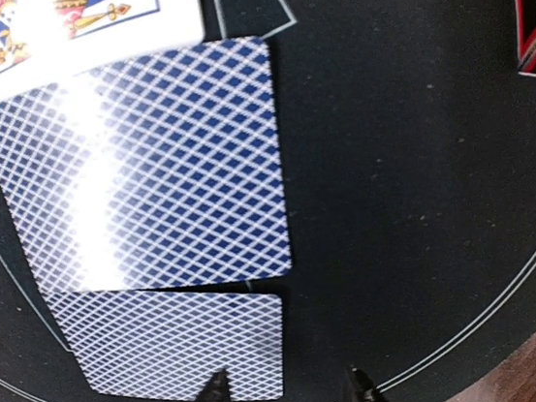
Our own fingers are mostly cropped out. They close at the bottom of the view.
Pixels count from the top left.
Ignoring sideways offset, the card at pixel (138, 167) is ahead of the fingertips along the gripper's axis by 11 mm.
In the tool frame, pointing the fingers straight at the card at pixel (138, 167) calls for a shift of 38 mm left and 66 mm up.
